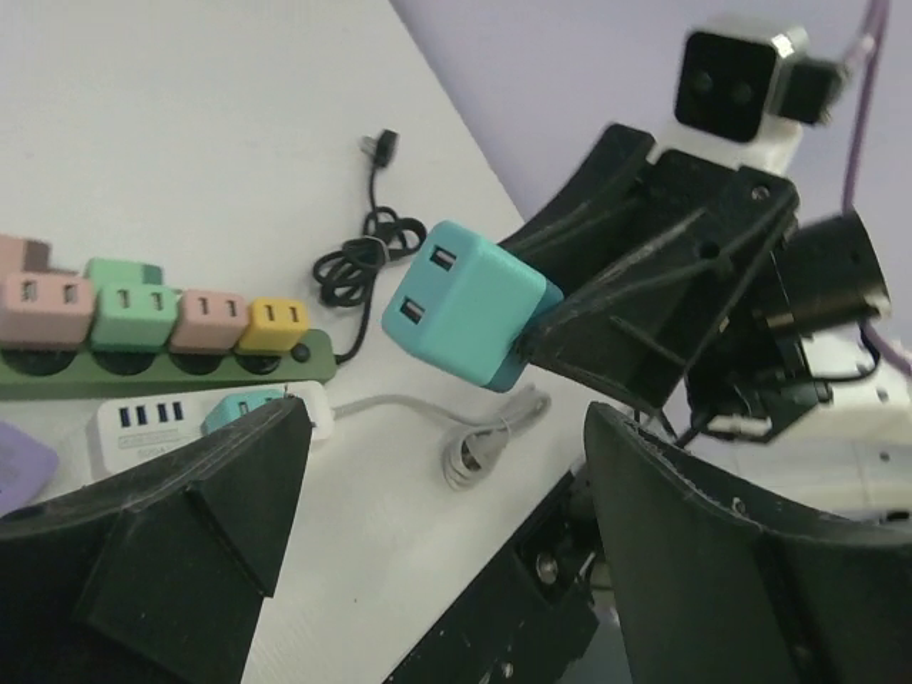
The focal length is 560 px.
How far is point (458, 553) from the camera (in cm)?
50.2
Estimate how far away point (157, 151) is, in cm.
46.6
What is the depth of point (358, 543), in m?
0.442
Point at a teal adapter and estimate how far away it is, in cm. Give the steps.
Pixel: (466, 298)
Opposite edges: (439, 367), (504, 250)
Size in pixels = √((504 − 439)² + (367 − 250)²) = 134 px
Actual size ≈ 3.8 cm
Depth = focal length × actual size ÷ size in pixels = 560 × 3.8 ÷ 134 = 15.9 cm
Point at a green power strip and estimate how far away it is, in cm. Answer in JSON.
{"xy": [83, 378], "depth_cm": 33.7}
